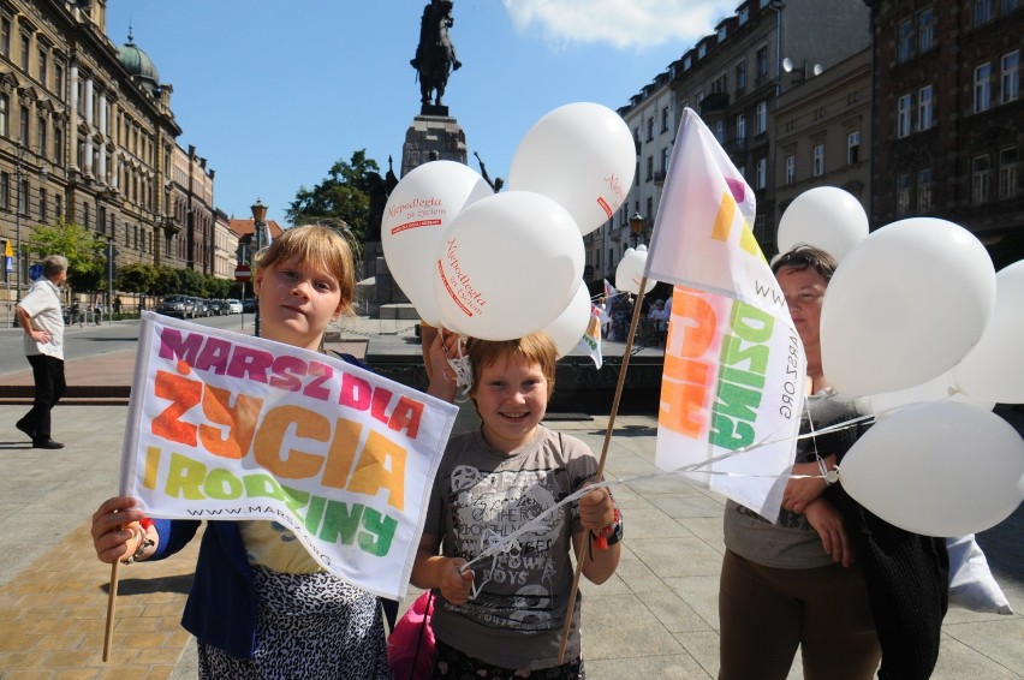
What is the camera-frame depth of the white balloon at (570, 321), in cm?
269.1
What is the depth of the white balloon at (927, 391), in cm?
214.6
